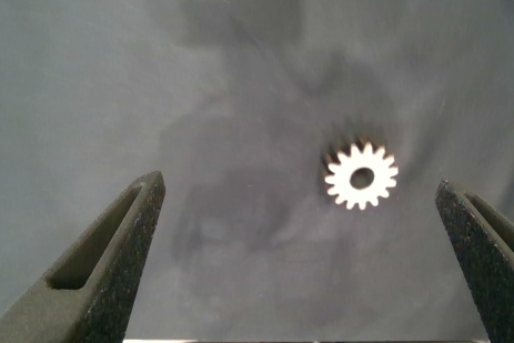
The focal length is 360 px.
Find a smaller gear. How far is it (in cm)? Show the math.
Pixel: (363, 171)
Edges: (335, 194), (389, 155)
Size in pixels = √((389 - 335)² + (194 - 155)²) = 67 px
Actual size ≈ 3.9 cm
Distance from the camera = focal length × actual size / size in pixels = 360 × 3.9 / 67 = 21.0 cm
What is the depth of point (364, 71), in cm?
20.5
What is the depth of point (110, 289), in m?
0.081
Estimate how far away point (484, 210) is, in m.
0.107
